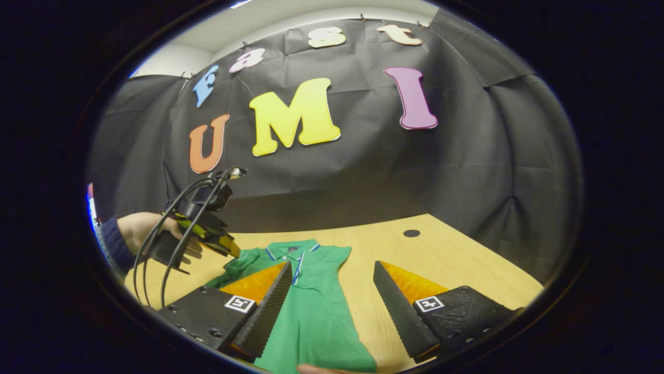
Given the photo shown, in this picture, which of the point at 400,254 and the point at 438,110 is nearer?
the point at 400,254

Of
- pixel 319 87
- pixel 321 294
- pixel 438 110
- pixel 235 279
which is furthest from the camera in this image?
pixel 319 87

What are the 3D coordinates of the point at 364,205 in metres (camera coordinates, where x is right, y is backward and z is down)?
(0.113, -0.600, 0.058)

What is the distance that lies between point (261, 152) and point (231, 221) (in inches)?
14.71

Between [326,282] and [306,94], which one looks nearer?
[326,282]

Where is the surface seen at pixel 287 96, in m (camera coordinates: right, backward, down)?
(-0.189, -0.550, -0.434)

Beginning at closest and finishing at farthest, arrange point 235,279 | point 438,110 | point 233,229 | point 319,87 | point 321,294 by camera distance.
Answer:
point 321,294, point 235,279, point 438,110, point 319,87, point 233,229

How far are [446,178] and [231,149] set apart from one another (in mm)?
884

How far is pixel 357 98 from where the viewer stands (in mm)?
513

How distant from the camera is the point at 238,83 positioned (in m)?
0.57

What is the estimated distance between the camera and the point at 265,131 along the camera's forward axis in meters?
0.57

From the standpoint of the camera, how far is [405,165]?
1.762 ft

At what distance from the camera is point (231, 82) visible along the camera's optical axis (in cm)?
57.1

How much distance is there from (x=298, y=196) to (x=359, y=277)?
15.06 inches

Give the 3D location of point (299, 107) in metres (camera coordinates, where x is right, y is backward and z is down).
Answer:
(-0.132, -0.547, -0.360)

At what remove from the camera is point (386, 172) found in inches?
21.62

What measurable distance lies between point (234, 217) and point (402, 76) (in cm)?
93.5

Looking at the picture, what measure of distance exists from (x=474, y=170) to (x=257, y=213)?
893mm

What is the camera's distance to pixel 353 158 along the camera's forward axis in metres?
0.54

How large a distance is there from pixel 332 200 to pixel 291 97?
1.596ft

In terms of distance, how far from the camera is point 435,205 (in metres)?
0.58

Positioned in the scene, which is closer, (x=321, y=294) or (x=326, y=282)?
(x=321, y=294)

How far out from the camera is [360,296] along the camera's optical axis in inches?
10.02
